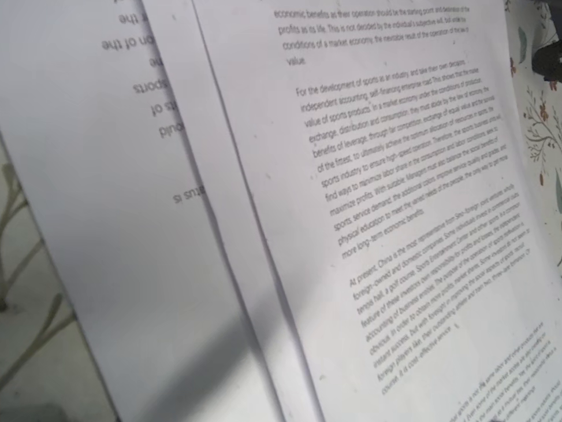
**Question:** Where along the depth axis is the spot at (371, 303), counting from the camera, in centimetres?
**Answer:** about 15.9 centimetres

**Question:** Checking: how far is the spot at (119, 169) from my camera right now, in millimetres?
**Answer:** about 110 millimetres

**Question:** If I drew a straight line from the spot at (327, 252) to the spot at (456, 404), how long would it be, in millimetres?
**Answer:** about 104 millimetres

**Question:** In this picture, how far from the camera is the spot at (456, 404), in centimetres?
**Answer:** about 18.3 centimetres

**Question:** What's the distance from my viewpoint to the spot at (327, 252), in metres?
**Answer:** about 0.148 metres

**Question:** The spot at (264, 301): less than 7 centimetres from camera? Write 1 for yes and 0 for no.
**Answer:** 0

